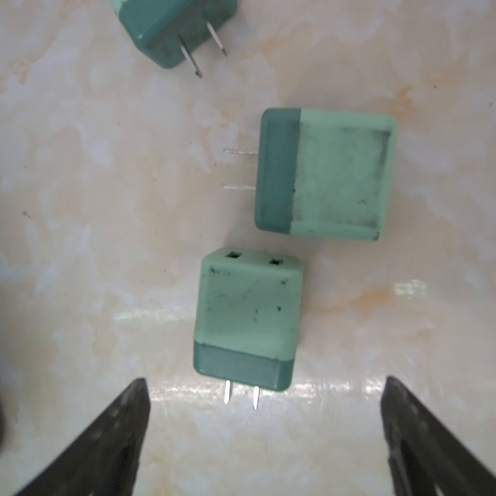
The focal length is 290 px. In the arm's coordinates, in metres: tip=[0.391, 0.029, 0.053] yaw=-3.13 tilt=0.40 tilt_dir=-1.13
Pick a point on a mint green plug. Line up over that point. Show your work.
Mint green plug: pixel (252, 284)
Spot straight below the gripper: (277, 376)
Gap right in the picture ≈ -0.010 m
Gap up in the picture ≈ 0.033 m
Picture right, in the arm's axes = (cos(yaw), sin(yaw)) = (cos(-3.13), sin(-3.13)) = (-1.000, -0.012)
Picture up, in the arm's axes = (-sin(yaw), cos(yaw)) = (0.012, -1.000)
Move = gap right * picture right + gap up * picture up = -0.010 * (-1.000, -0.012) + 0.033 * (0.012, -1.000) = (0.010, -0.033) m
New position = tip + move = (0.391, 0.029) + (0.010, -0.033) = (0.401, -0.004) m
Length of the move = sqrt(0.010^2 + (-0.033)^2) = 0.034 m
Lined up before the move (within 0.02 m)? 0.034 >= 0.02, so no
